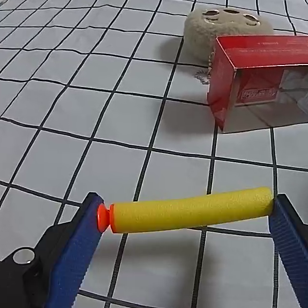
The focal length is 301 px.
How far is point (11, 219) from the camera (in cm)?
14.2
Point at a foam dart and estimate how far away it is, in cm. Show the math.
Location: (189, 210)
Edges: (189, 197), (192, 228)
Apparent size = sqrt((192 - 189)^2 + (228 - 197)^2) = 31 px
Actual size ≈ 1.2 cm
Depth = focal length * actual size / apparent size = 301 * 1.2 / 31 = 11.7 cm
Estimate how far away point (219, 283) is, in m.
0.13
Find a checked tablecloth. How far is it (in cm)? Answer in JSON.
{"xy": [39, 97], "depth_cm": 21.3}
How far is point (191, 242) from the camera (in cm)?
14.5
